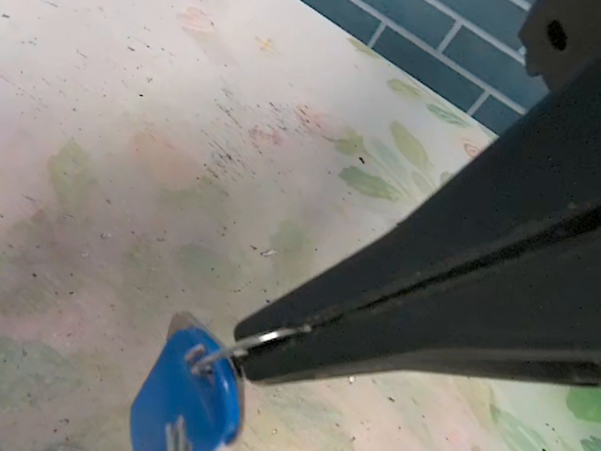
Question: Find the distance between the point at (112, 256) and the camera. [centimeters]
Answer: 30.9

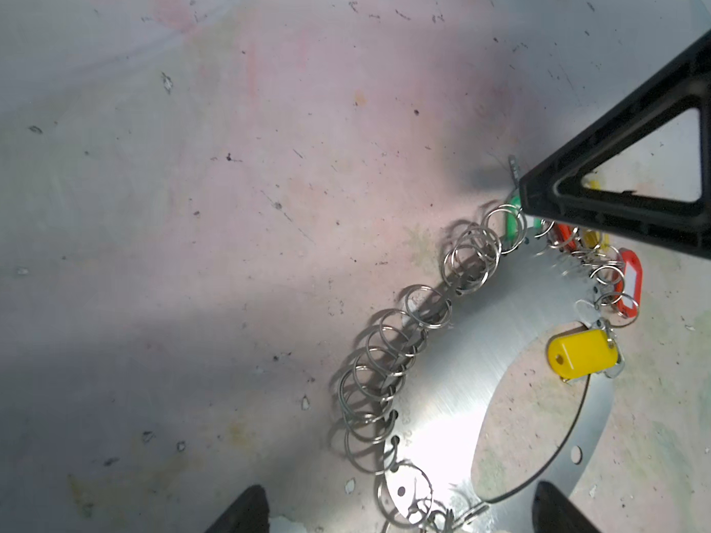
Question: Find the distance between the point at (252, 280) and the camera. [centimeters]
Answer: 14.6

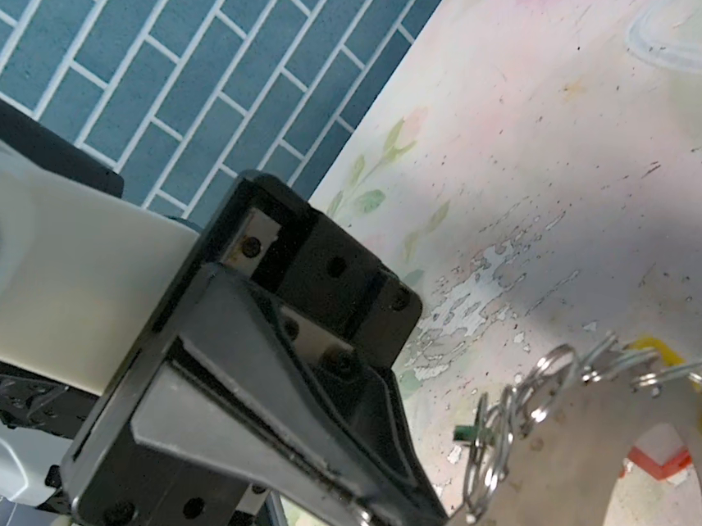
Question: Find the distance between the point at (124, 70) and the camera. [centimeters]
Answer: 64.2

